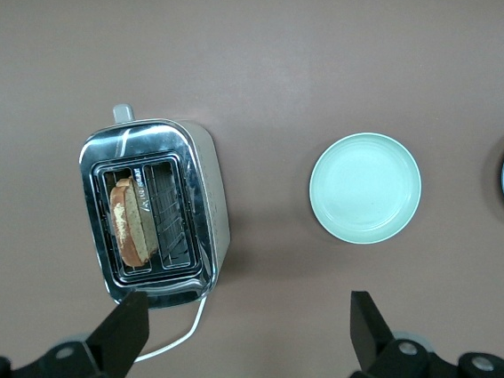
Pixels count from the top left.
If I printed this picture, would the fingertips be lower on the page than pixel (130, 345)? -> No.
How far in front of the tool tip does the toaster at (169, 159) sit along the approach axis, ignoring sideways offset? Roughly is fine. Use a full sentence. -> Looking down the gripper's axis, the fingertips are behind the toaster by 27 centimeters.
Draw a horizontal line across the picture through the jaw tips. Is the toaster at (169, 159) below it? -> No.
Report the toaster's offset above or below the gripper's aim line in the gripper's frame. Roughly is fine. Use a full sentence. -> The vertical component of the toaster's offset from the gripper axis, in the wrist image, is 5 centimeters up.
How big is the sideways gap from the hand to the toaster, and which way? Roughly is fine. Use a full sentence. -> To line the gripper up with the toaster, it needs to move 12 centimeters to the left.
